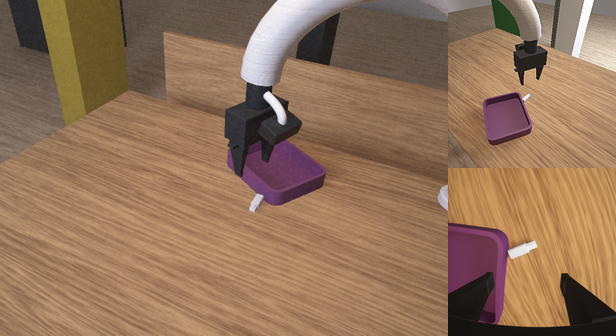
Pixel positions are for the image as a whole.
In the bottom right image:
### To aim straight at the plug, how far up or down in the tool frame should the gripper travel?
Should be 0.3 inches up.

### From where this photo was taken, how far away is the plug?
I'd say 8.0 inches.

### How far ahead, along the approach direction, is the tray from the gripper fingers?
Roughly 3.9 inches ahead of the tips.

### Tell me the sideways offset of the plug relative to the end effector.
Roughly 0.6 inches to the left.

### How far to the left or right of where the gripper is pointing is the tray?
Best guess: 4.8 inches to the left.

